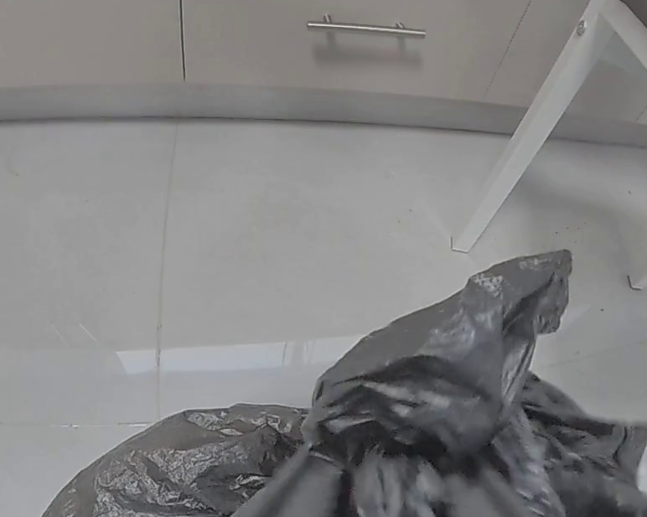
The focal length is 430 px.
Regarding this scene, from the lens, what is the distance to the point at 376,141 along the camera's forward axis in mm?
711

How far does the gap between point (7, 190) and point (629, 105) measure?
1.052 m

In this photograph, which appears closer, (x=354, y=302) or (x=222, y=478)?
(x=222, y=478)

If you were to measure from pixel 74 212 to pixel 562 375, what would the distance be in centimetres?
69.2

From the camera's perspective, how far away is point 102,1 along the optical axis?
43.3 cm

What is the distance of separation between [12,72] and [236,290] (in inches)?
16.58

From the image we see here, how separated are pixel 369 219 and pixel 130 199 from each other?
0.336 meters

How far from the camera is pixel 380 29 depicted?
0.498 meters

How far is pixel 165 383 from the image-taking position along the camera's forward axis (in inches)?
17.97

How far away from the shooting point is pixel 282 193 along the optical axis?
61.9cm

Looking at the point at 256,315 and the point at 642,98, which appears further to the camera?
the point at 642,98

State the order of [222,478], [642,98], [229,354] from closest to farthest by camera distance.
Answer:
[222,478] → [229,354] → [642,98]

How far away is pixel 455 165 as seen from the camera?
0.709m

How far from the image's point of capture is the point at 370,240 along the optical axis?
1.961 ft

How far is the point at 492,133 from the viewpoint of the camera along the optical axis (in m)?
0.777

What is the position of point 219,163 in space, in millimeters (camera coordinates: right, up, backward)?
(-157, 139, -633)

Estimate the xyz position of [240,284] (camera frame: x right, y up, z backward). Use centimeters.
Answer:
(-10.2, -3.2, -53.3)

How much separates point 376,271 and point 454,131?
1.177 feet

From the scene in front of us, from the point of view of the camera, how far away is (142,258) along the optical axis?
53.3cm

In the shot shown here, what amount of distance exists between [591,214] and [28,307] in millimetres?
881

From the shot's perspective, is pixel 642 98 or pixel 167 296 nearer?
pixel 167 296

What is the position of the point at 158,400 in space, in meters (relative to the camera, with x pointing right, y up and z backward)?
(-0.177, -0.152, -0.445)

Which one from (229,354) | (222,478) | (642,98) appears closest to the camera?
(222,478)
